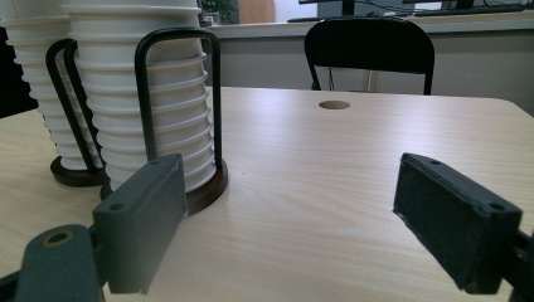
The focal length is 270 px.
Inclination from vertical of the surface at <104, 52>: 4 deg
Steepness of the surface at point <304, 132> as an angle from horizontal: 0 deg
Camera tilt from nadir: 64 deg
